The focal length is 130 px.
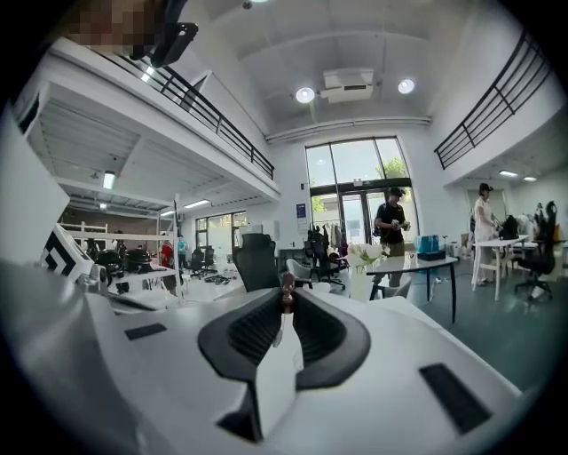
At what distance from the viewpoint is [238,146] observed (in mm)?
2952

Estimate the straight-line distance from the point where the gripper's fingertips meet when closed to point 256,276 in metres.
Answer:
1.189

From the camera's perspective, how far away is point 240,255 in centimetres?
113.3

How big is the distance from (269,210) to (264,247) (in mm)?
3373

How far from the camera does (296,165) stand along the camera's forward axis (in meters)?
4.512

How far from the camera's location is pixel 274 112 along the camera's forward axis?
13.525ft

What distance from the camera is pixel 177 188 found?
10.171 feet

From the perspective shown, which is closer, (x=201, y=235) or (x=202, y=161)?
(x=202, y=161)

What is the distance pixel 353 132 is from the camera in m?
3.859

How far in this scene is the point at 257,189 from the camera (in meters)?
3.269

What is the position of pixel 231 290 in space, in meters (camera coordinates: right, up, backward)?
(-1.515, -1.748, -3.186)

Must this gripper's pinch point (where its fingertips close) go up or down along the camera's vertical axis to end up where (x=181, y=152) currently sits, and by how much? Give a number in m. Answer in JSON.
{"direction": "up", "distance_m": 1.098}

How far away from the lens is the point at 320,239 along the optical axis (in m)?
2.480

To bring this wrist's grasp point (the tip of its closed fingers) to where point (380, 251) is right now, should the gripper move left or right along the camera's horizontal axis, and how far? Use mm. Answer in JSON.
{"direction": "right", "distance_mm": 337}

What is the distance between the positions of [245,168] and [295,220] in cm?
228.1

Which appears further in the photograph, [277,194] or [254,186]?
[277,194]

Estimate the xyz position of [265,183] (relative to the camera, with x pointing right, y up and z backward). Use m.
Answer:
(-0.619, 1.138, -3.587)

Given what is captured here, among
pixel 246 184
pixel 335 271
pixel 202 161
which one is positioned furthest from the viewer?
pixel 246 184

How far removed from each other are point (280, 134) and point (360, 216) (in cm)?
394.9

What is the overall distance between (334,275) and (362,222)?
2132 millimetres

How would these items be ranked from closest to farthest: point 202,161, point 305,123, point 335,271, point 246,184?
point 202,161, point 335,271, point 246,184, point 305,123

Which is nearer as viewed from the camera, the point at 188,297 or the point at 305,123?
the point at 188,297

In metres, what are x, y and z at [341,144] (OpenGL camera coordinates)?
(1.948, 2.939, -4.286)

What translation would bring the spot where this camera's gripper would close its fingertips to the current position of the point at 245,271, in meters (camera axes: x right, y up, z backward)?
(-0.368, -0.360, -0.999)

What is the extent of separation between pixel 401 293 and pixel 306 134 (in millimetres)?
5046

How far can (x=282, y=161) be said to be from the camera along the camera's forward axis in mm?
4688

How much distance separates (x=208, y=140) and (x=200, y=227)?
5.331 meters
